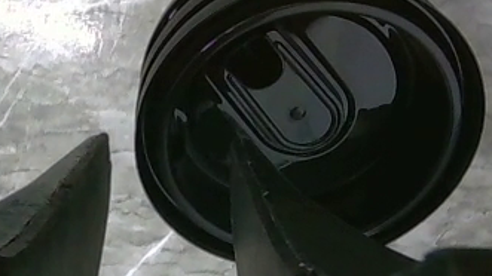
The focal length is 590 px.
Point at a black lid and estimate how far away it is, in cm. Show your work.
Pixel: (300, 46)
Endpoints: (137, 113), (479, 76)
Size in the image = √((479 − 137)² + (113 − 76)²) = 344 px
Actual size ≈ 8.7 cm
Depth = focal length × actual size / size in the image = 590 × 8.7 / 344 = 14.9 cm
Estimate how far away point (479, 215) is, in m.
0.21
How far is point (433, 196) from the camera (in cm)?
16.1
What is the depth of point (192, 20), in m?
0.14
